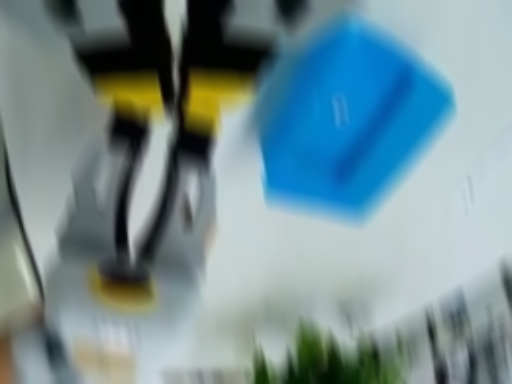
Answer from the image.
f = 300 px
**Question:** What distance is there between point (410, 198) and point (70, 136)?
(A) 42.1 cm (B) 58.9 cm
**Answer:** A

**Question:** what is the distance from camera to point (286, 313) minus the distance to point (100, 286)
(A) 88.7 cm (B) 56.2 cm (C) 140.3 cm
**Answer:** B

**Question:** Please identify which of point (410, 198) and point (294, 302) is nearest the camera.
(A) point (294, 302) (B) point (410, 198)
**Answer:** B

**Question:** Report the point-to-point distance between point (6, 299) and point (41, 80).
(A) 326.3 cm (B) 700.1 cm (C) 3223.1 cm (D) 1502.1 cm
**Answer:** A

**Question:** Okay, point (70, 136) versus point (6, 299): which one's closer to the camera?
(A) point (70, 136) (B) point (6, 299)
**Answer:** A

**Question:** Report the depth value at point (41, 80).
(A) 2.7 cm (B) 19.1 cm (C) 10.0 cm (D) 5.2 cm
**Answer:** B

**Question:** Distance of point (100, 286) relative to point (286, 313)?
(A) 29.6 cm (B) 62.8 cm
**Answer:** B

